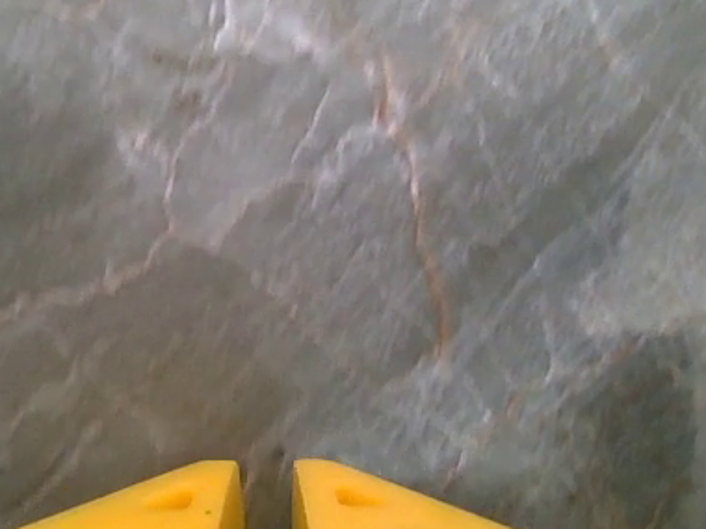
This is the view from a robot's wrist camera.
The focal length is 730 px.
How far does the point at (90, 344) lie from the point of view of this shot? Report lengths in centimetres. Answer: about 8 cm
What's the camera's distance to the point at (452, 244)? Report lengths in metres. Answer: about 0.11 m
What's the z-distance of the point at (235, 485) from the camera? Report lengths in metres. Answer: about 0.09 m
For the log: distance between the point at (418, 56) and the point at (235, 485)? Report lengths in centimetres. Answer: about 6 cm
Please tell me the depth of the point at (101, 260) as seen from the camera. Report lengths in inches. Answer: about 3 in
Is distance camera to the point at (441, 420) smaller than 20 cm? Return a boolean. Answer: true
